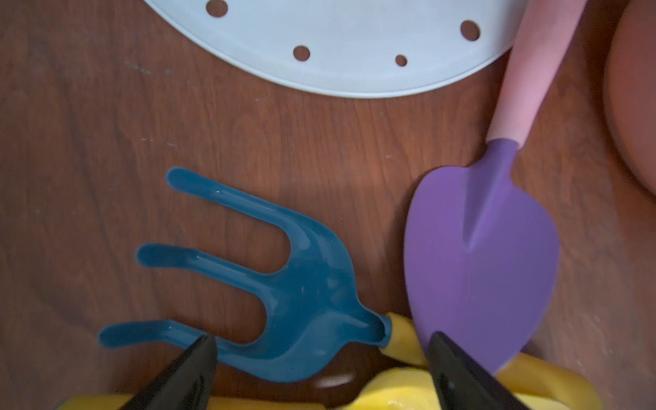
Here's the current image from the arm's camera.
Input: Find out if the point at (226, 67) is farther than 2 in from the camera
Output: yes
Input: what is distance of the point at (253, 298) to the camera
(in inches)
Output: 4.3 in
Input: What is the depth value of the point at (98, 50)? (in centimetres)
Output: 11.1 cm
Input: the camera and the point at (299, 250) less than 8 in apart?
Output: yes
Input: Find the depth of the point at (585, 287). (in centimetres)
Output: 13.0 cm
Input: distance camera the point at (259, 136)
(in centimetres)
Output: 11.7 cm
